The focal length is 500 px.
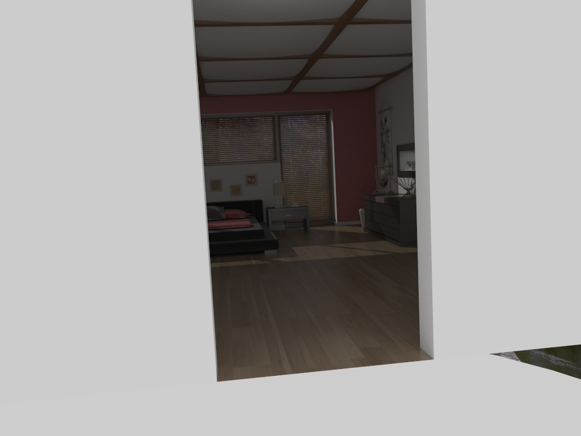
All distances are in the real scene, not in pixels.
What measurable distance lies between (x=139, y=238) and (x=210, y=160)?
661 centimetres

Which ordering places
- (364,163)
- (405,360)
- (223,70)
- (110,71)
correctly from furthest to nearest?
(364,163) → (223,70) → (405,360) → (110,71)

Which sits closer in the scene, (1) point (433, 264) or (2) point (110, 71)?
(2) point (110, 71)

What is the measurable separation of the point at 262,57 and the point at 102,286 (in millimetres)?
3934

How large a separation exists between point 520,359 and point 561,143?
12.9 meters

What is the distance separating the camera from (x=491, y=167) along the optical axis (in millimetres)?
2744

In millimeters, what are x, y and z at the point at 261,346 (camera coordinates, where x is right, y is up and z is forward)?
(-179, -805, 3150)

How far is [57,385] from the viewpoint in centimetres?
255

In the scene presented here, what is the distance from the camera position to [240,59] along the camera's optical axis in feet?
19.0

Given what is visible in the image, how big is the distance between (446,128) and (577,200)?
87 centimetres

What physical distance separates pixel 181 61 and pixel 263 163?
20.9 feet

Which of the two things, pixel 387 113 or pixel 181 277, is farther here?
pixel 387 113

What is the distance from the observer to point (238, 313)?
390cm

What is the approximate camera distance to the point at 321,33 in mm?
4828

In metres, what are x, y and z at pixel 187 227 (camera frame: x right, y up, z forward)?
(-0.52, -0.05, 2.56)

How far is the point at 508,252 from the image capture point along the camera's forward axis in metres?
2.80

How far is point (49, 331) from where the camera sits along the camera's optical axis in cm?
252

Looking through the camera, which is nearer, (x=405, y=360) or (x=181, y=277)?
(x=181, y=277)

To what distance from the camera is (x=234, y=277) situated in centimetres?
520

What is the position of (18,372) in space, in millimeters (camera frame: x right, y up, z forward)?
(-1363, -772, 2520)

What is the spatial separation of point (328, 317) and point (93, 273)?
5.85ft

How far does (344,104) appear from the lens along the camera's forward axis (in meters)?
9.05

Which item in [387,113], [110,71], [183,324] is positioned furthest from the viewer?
[387,113]
